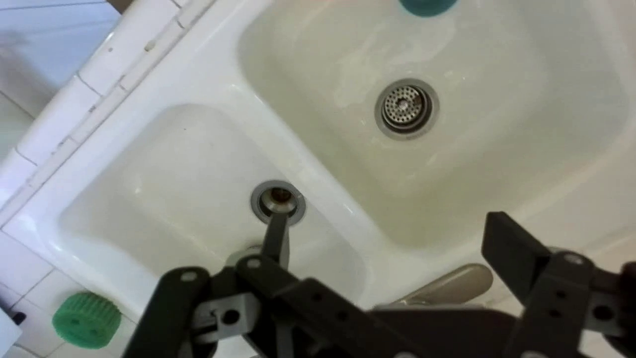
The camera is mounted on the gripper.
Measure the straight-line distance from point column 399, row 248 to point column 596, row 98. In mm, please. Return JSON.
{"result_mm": 353}
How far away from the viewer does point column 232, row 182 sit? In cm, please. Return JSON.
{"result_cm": 73.3}
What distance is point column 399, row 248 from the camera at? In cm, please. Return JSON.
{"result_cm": 57.5}
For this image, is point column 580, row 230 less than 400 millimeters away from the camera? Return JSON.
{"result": false}
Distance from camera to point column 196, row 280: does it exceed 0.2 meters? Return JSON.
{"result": false}
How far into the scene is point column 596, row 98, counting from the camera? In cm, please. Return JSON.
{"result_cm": 51.8}
